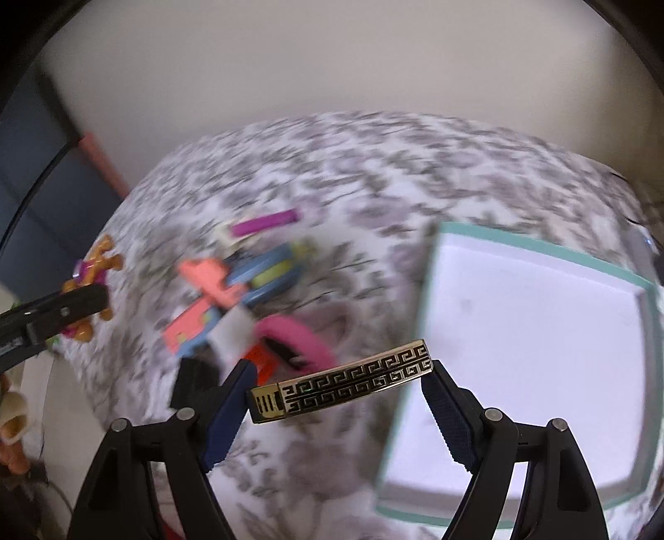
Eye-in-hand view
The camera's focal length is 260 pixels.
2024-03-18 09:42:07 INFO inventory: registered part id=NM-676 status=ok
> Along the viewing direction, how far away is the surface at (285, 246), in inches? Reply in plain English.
Somewhere near 9.1 inches.
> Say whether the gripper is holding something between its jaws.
Yes, it is.
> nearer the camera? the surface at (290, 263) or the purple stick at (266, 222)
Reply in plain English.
the surface at (290, 263)
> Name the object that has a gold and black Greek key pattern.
a lighter
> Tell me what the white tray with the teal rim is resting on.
a floral-patterned cloth
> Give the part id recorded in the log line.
The part id recorded is NM-676.
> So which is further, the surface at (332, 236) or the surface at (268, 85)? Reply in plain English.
It's the surface at (268, 85).
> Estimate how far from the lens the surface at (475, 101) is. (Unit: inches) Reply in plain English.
Around 12.6 inches.
